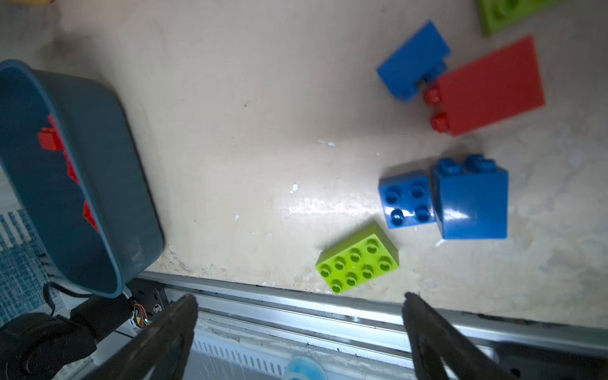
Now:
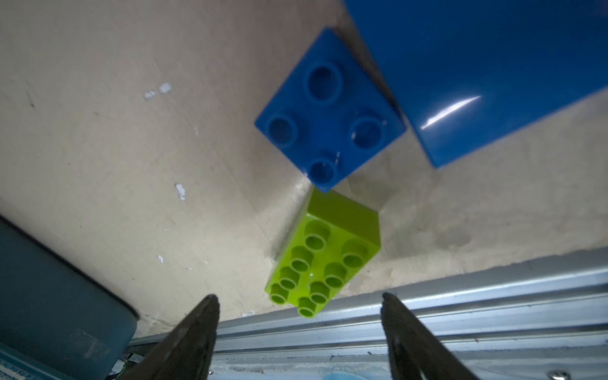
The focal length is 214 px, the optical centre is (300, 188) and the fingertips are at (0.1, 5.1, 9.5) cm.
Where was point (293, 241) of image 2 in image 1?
[357, 244]
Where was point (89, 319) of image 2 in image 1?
[143, 233]
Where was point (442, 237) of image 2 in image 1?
[423, 279]
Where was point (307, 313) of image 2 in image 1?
[335, 289]
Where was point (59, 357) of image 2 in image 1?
[121, 249]
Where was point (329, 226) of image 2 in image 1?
[380, 245]
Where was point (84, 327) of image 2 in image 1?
[139, 237]
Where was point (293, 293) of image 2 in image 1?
[336, 273]
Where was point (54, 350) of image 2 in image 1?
[120, 242]
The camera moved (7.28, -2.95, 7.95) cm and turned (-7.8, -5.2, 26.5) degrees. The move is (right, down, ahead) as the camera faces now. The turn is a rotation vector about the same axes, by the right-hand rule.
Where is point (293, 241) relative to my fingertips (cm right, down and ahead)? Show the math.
Same point in image 1: (357, 244)
Lens distortion: small
Without the rotation = (357, 244) rotated by (7.8, 5.2, -26.5) degrees = (389, 180)
Disparity in x = 389 - 293 = 96 px
Pixels from centre = 389 - 300 = 89 px
Depth = (focal length × move right - pixels from centre × move ahead) / disparity = (214 × 7.28 - 89 × 7.95) / 96 = (1557.92 - 707.55) / 96 = 850.37 / 96 = 8.9 cm
Right of the camera ≈ -0.3 cm
Down from the camera ≈ 2.0 cm
Offset = (right, down, depth) - fingertips = (-0.3, 2.0, 8.9) - (0.1, 5.1, 9.5) = (-0.4, -3.1, -0.6) cm
Is that point where the fingertips would close? no
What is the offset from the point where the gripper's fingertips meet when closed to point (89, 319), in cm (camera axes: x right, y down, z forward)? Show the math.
Same point in image 1: (143, 233)
Lens distortion: small
Without the rotation = (143, 233) rotated by (7.8, 5.2, -26.5) degrees = (202, 258)
Disparity in x = 202 - 89 = 113 px
Pixels from centre = 202 - 300 = -98 px
Depth = (focal length × move right - pixels from centre × move ahead) / disparity = (214 × 7.28 - (-98) × 7.95) / 113 = (1557.92 - (-779.1)) / 113 = 2337.02 / 113 = 20.7 cm
Right of the camera ≈ -20.5 cm
Down from the camera ≈ 11.9 cm
Offset = (right, down, depth) - fingertips = (-20.5, 11.9, 20.7) - (0.1, 5.1, 9.5) = (-20.6, 6.8, 11.2) cm
Is that point where the fingertips would close? no
